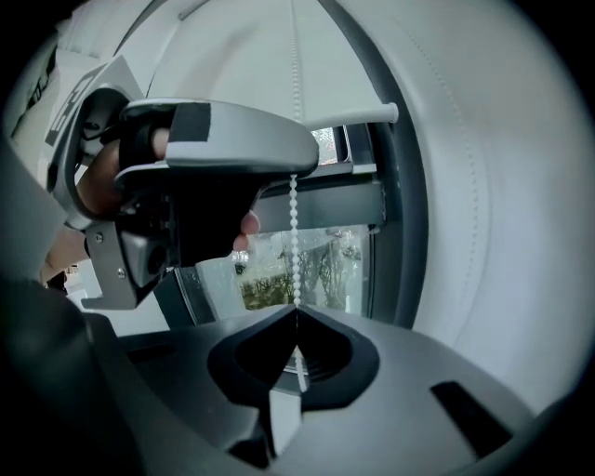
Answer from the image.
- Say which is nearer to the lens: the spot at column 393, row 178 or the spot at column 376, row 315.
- The spot at column 393, row 178
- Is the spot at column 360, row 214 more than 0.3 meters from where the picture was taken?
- No
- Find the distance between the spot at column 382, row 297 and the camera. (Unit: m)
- 0.222 meters
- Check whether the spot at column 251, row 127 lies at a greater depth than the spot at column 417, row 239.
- No
